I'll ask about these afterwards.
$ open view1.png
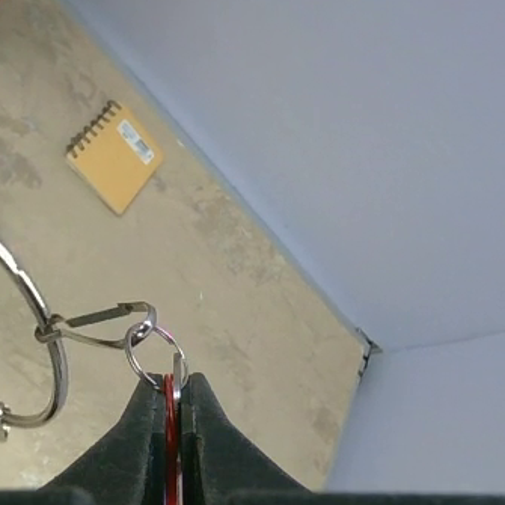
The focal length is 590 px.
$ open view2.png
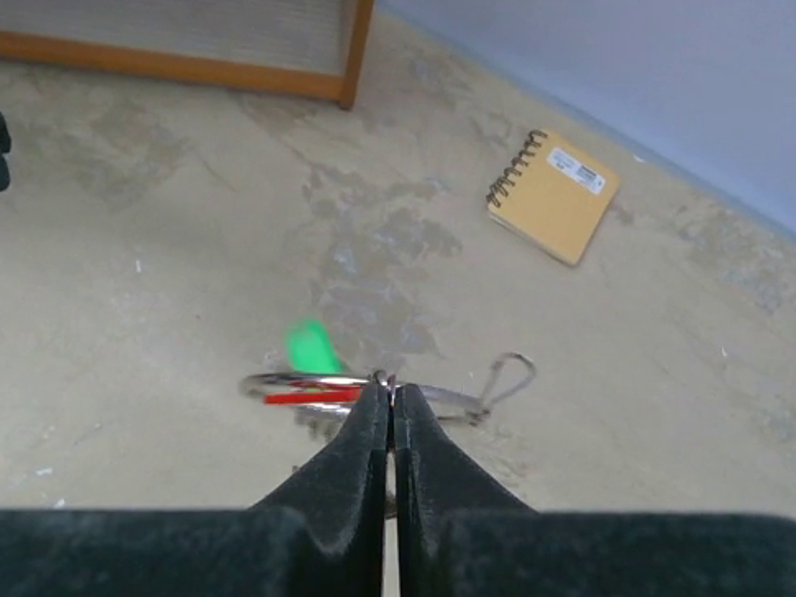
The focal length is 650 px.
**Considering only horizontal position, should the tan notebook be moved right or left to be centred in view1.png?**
Right.

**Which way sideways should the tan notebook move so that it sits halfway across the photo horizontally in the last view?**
Left.

